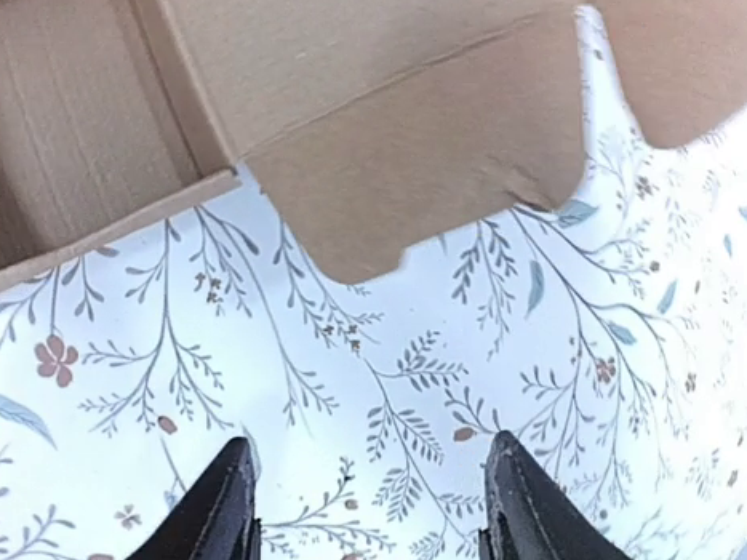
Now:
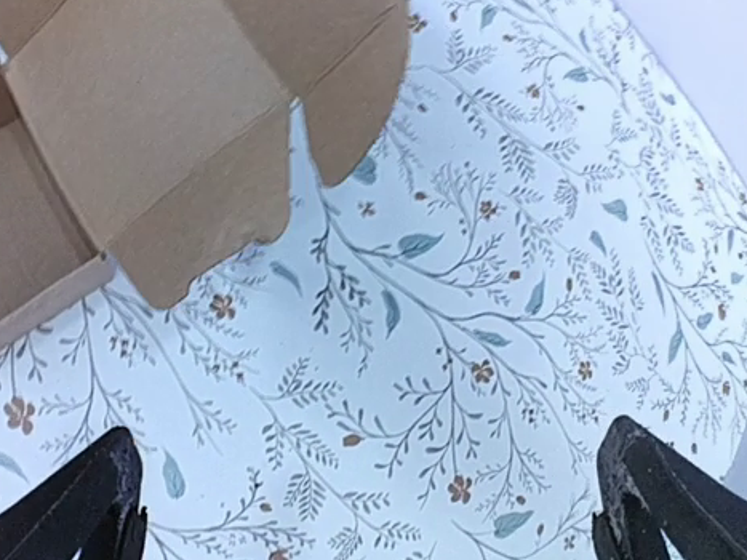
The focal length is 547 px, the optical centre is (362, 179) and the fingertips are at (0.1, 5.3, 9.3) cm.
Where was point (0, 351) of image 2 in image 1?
[42, 273]
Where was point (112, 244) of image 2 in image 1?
[255, 156]
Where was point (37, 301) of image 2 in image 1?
[121, 227]
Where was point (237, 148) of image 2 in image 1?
[493, 53]
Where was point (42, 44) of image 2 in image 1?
out of view
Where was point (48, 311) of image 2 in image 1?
[124, 233]
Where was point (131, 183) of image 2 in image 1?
[301, 76]
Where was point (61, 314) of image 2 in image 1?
[134, 233]
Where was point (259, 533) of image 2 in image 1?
[336, 533]
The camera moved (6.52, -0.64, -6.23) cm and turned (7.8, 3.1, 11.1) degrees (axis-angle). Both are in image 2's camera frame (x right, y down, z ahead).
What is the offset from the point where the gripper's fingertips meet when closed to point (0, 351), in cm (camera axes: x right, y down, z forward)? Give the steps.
Match in image 1: (42, 273)
Lens distortion: too large to triangulate
Estimated depth ≈ 22.2 cm
Right of the camera ≈ -18.0 cm
Down from the camera ≈ 8.6 cm
Offset = (right, down, depth) − fingertips = (-18.0, 8.6, 22.2) − (0.1, 5.3, 9.3) = (-18.1, 3.3, 12.9) cm
Would the fingertips close on that exact spot? no
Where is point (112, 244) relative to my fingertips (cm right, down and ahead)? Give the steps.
Match in image 1: (255, 156)
Lens distortion: too large to triangulate
Estimated depth ≈ 20.3 cm
Right of the camera ≈ -10.0 cm
Down from the camera ≈ 2.6 cm
Offset = (right, down, depth) − fingertips = (-10.0, 2.6, 20.3) − (0.1, 5.3, 9.3) = (-10.1, -2.7, 11.0) cm
Would the fingertips close on that exact spot? no
